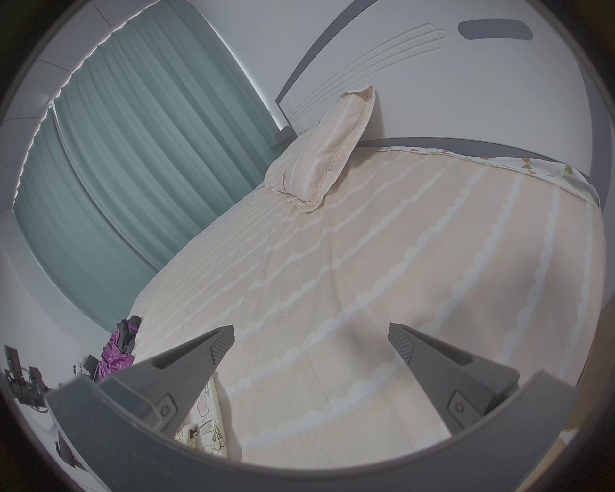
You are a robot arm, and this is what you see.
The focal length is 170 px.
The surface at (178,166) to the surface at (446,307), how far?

about 169.2 cm

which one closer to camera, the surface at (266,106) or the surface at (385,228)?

the surface at (385,228)

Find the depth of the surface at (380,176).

about 36.7 cm

